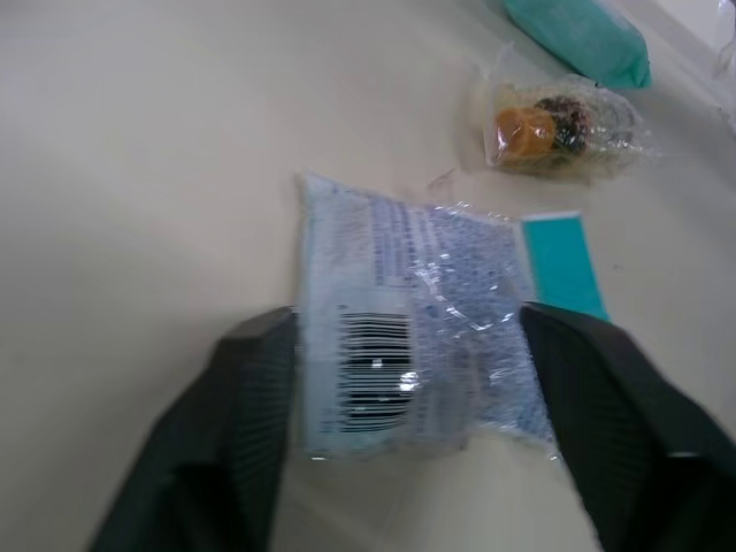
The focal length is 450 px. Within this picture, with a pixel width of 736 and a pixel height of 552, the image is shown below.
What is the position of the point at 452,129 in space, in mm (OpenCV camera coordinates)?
(28, -52, 157)

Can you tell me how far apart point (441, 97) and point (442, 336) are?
0.323ft

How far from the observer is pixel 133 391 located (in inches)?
3.07

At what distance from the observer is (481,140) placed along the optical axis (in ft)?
0.530

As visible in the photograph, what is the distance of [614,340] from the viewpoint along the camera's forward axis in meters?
0.079

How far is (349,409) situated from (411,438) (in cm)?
1.6

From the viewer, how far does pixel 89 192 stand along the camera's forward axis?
0.091m

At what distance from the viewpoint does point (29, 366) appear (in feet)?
0.241

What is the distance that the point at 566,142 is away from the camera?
0.540 feet

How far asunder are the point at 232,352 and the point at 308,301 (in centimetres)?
2.3

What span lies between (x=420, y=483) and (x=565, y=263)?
0.079 meters

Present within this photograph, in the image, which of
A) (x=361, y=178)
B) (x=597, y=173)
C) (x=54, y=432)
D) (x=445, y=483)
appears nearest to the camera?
(x=54, y=432)

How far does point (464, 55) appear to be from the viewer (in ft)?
0.603

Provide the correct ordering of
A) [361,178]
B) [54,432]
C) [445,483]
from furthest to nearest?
[361,178] > [445,483] > [54,432]

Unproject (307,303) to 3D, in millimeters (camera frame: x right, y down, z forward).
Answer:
(-14, 5, 99)

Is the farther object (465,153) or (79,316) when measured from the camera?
(465,153)

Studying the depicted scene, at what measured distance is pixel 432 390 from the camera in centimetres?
9.7

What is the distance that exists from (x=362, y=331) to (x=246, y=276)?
0.092ft

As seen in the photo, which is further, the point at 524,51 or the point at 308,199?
the point at 524,51

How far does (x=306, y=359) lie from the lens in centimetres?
9.2

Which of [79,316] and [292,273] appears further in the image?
[292,273]

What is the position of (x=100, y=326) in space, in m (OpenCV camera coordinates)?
(-0.049, 0.009, 0.081)

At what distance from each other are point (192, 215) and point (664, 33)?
1.256 ft
